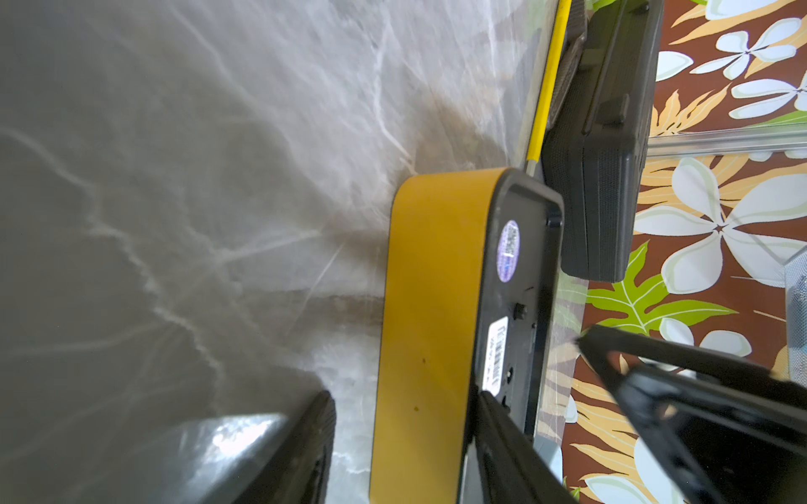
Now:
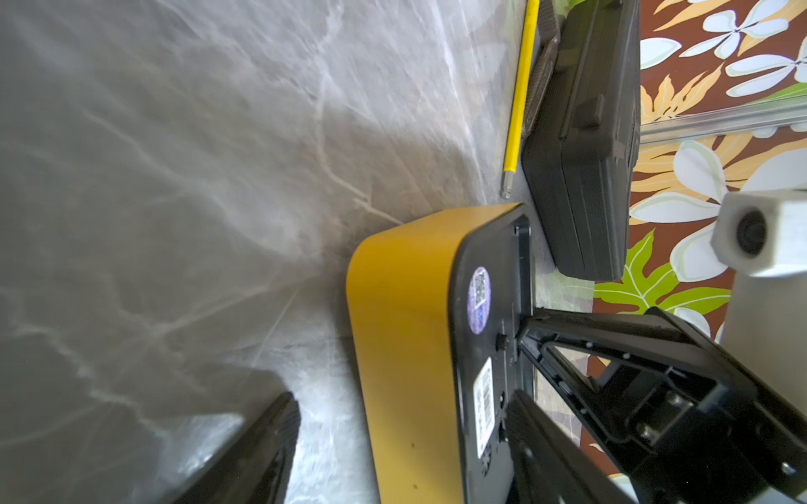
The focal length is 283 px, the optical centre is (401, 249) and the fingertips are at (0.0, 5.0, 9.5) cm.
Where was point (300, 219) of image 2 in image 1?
[354, 168]
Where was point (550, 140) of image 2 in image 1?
[572, 135]
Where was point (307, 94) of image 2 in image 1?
[370, 41]
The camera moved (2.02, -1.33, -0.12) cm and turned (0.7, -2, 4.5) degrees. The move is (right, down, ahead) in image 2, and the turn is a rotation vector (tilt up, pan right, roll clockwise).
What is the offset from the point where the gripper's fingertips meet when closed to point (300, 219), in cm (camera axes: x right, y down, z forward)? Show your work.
Same point in image 1: (354, 168)
Lens distortion: small
Without the rotation = (354, 168) rotated by (-0.7, 2, -4.5) degrees = (358, 176)
Disparity in x = 358 - 300 = 58 px
Pixels from centre = 358 - 401 = -43 px
Depth = (focal length * move right - pixels from centre * move ahead) / disparity = (283 * 2.02 - (-43) * (-0.12)) / 58 = (571.66 - 5.16) / 58 = 566.5 / 58 = 9.8 cm
Right of the camera = (x - centre x) * depth / focal length = (300 - 401) * 9.8 / 283 = -3.5 cm
Down from the camera = (y - centre y) * depth / focal length = (219 - 249) * 9.8 / 283 = -1.0 cm
From the fingertips = (right, down, depth) - fingertips = (-3.5, -1.0, 9.8) - (0.0, 5.0, 9.5) = (-3.5, -6.0, 0.3) cm
If I closed now, would that point be between the fingertips? no
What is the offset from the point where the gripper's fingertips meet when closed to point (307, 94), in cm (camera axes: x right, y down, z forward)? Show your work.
Same point in image 1: (370, 41)
Lens distortion: small
Without the rotation = (370, 41) rotated by (-0.7, 2, -4.5) degrees = (364, 50)
Disparity in x = 364 - 307 = 57 px
Pixels from centre = 364 - 401 = -37 px
Depth = (focal length * move right - pixels from centre * move ahead) / disparity = (283 * 2.02 - (-37) * (-0.12)) / 57 = (571.66 - 4.44) / 57 = 567.22 / 57 = 10.0 cm
Right of the camera ~ -3.3 cm
Down from the camera ~ -5.1 cm
From the fingertips = (right, down, depth) - fingertips = (-3.3, -5.1, 10.0) - (0.0, 5.0, 9.5) = (-3.3, -10.1, 0.5) cm
If I closed now, would that point be between the fingertips? no
